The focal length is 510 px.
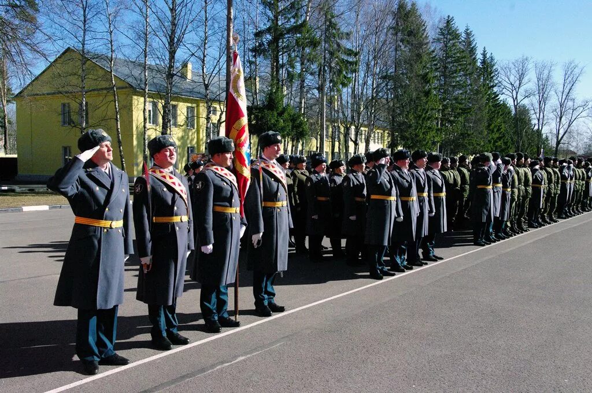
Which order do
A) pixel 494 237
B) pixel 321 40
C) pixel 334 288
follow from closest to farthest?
pixel 334 288 < pixel 494 237 < pixel 321 40

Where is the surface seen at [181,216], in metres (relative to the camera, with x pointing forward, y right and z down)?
(4.63, -1.03, 0.18)

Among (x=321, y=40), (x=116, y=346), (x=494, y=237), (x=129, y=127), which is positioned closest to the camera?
(x=116, y=346)

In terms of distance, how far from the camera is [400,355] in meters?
4.48

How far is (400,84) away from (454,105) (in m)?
11.1

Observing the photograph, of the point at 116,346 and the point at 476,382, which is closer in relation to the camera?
the point at 476,382

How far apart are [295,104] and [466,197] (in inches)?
933

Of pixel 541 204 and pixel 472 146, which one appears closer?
pixel 541 204

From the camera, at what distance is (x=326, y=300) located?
20.7 feet

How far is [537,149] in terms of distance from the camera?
219 feet

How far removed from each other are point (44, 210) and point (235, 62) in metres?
15.1

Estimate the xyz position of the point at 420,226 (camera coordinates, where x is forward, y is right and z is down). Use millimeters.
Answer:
(8492, 2060, 492)

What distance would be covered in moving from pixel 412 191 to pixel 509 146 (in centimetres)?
5819

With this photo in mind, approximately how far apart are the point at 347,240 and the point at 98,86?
32.1m

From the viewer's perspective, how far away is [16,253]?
30.7ft

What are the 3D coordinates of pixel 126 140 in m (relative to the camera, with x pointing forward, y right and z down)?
(35.28, -11.66, -3.87)

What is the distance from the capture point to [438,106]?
4188 cm

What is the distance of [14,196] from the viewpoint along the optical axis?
23312 mm

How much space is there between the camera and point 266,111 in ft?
84.6

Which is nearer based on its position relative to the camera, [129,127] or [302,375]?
[302,375]

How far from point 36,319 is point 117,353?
5.33 ft

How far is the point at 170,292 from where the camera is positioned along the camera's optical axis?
4543mm

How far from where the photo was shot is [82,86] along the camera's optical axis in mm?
28156
